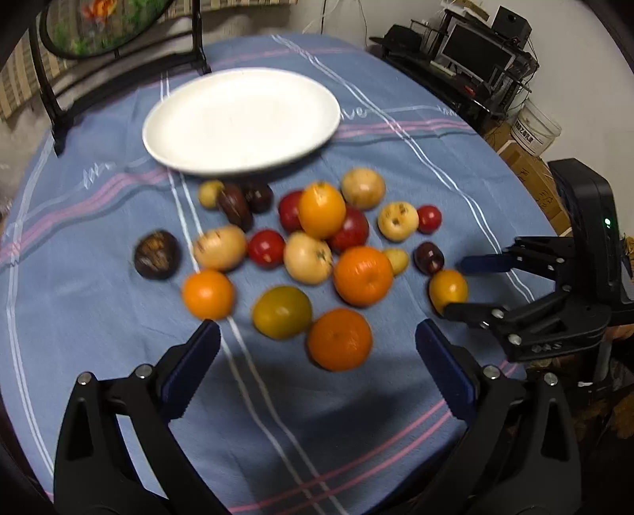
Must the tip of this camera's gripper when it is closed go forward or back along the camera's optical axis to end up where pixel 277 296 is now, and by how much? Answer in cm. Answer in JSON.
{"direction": "forward", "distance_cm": 3.0}

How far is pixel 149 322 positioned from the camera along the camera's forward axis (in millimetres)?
158

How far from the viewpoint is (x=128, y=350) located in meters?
0.14

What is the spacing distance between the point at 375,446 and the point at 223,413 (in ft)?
0.37

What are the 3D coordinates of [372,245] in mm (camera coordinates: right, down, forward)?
(51, -5, 223)

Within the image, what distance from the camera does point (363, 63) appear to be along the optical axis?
434 millimetres

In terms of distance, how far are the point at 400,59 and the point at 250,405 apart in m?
1.45

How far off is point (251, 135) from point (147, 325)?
238mm

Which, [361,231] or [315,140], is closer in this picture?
[361,231]

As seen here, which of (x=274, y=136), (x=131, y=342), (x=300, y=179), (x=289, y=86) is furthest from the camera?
(x=289, y=86)

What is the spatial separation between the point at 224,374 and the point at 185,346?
0.286 ft

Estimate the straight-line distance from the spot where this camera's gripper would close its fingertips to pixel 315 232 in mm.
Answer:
63

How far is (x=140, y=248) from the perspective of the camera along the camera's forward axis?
164 mm

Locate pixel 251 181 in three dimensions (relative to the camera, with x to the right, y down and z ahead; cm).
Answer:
(-6.8, -7.2, 23.9)

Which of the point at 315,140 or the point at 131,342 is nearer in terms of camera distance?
the point at 131,342

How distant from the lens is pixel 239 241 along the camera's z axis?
6.91 inches

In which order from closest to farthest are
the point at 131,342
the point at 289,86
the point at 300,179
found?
the point at 131,342, the point at 300,179, the point at 289,86

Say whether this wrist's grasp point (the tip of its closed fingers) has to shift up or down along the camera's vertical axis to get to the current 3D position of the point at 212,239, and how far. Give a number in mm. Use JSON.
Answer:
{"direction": "up", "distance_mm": 43}

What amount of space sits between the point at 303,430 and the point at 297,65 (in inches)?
21.90

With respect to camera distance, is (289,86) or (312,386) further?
(289,86)

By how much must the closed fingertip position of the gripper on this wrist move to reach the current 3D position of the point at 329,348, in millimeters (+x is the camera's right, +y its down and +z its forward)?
(8, 28, 19)

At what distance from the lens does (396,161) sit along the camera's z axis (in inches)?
11.28

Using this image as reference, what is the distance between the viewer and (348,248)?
0.636 feet

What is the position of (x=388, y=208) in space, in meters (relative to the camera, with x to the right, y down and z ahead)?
(0.066, -0.039, 0.217)

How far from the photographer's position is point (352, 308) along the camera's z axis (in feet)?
0.63

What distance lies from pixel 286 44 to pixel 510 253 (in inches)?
25.07

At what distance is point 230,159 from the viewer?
245mm
